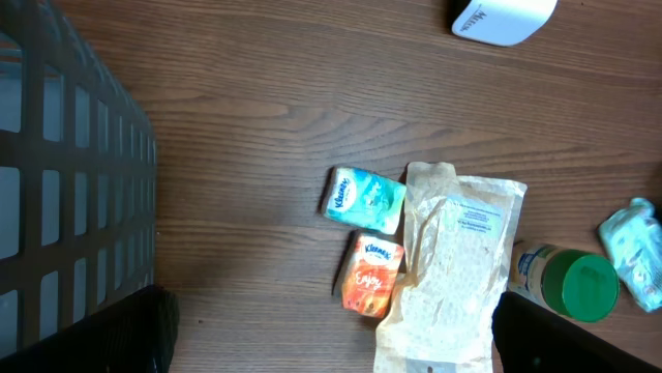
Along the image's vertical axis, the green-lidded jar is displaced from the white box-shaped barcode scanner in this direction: down.
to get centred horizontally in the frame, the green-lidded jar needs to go left.
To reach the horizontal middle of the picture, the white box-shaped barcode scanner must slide left.
